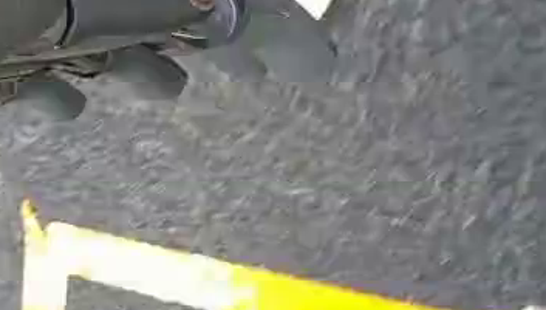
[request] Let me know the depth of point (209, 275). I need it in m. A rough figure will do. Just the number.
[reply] 0.75
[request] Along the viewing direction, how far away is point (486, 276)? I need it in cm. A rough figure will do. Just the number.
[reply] 67
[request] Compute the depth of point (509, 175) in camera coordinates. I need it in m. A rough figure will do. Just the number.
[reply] 0.65
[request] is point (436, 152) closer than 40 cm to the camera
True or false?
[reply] false
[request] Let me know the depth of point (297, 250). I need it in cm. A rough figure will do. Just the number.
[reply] 71
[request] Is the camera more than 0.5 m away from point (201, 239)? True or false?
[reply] true
